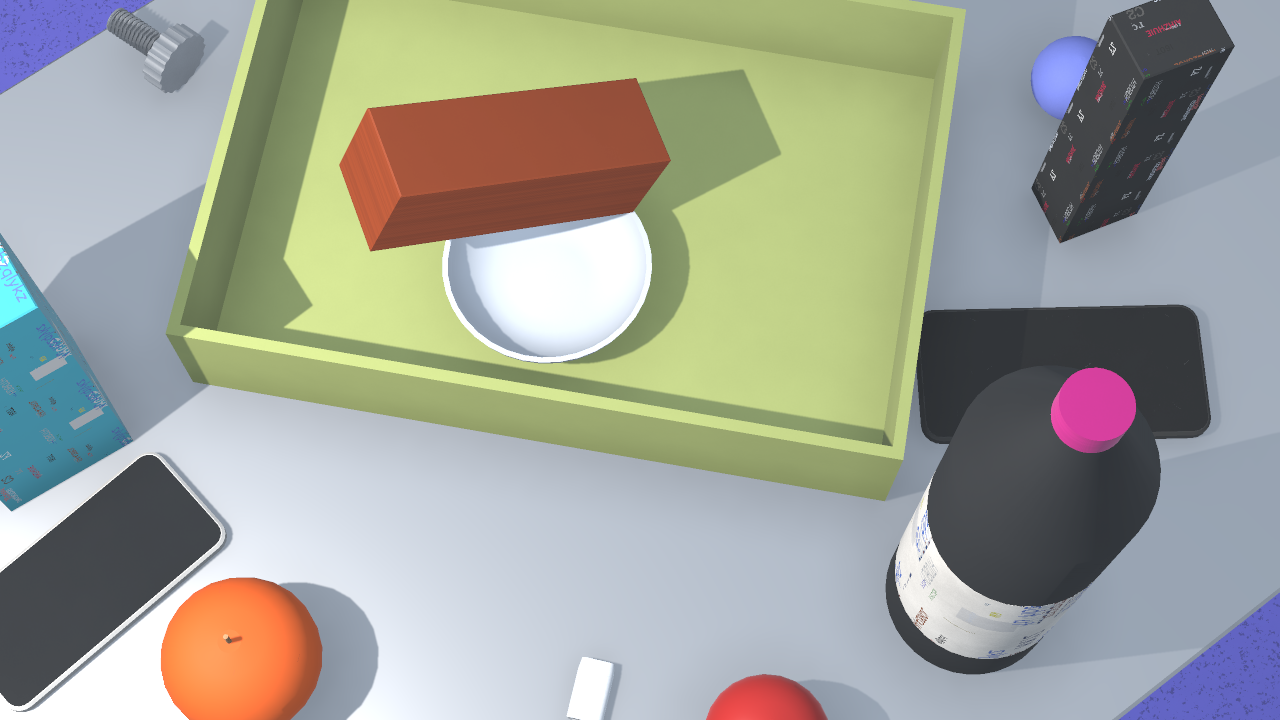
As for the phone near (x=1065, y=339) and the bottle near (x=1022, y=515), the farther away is the phone.
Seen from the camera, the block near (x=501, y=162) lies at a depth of 105.3 centimetres.
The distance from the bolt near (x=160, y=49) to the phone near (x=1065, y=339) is 52.6 centimetres.
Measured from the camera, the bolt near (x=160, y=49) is 116.4 centimetres away.
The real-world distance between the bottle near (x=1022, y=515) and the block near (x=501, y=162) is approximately 34.1 centimetres.
